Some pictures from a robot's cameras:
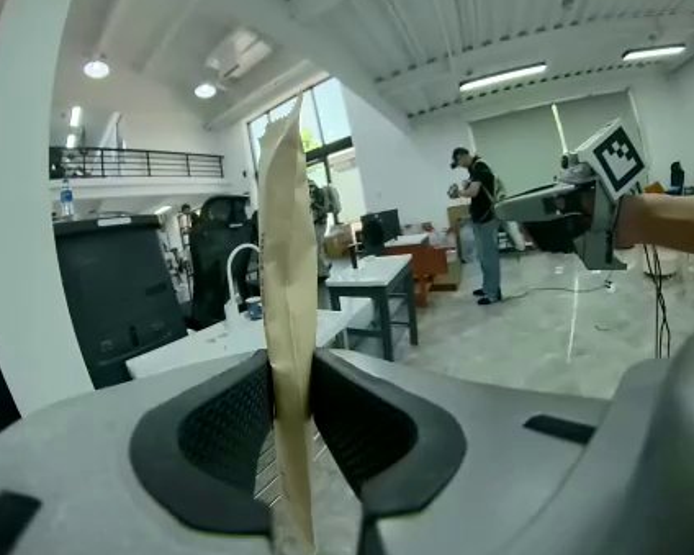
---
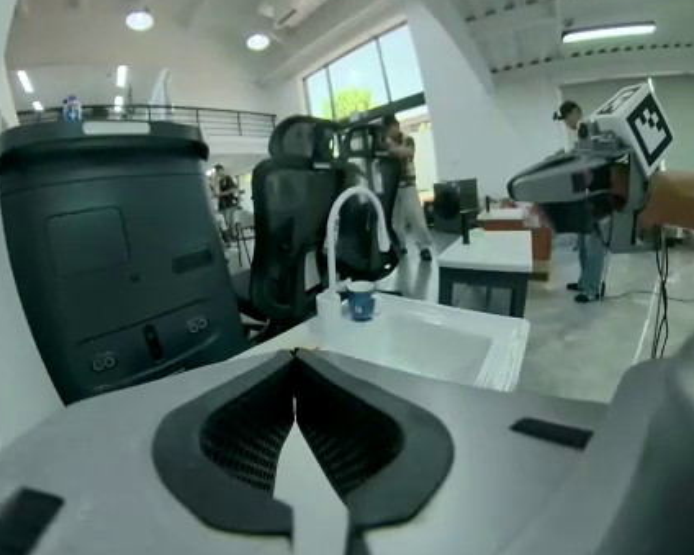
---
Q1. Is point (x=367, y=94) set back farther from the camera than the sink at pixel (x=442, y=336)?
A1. Yep.

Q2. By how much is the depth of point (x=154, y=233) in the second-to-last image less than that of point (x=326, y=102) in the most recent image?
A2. 4.29 m.

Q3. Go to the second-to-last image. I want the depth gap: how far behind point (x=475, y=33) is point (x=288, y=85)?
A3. 2.97 m.

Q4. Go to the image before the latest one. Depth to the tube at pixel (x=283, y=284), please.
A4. 0.09 m.

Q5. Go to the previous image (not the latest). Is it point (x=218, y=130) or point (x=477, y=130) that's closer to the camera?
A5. Point (x=477, y=130).

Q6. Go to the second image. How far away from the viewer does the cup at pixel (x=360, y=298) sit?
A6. 0.66 m.

